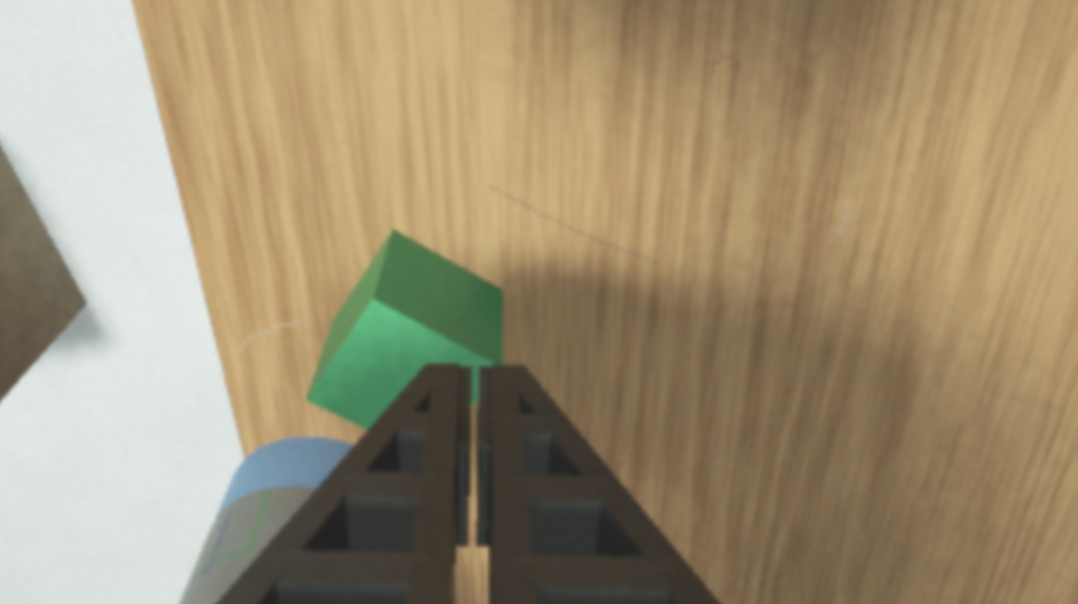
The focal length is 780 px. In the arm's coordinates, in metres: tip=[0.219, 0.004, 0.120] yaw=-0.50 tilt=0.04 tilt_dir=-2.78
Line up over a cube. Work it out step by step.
Cube: pixel (404, 330)
Going straight down, the gripper lands at: (483, 239)
Gap right in the image ≈ -0.012 m
Gap up in the image ≈ -0.004 m
Image right, in the arm's axes = (cos(yaw), sin(yaw)) = (cos(-0.50), sin(-0.50)) = (0.878, -0.479)
Image up, in the arm's axes = (-sin(yaw), cos(yaw)) = (0.479, 0.878)
Move = gap right × image right + gap up × image up = -0.012 × (0.878, -0.479) + (-0.004) × (0.479, 0.878) = (-0.012, 0.002) m
New position = tip + move = (0.219, 0.004) + (-0.012, 0.002) = (0.207, 0.006) m
Length of the move = √((-0.012)² + 0.002²) = 0.012 m
Already lined up (within 0.02 m)? 0.012 < 0.02, so yes
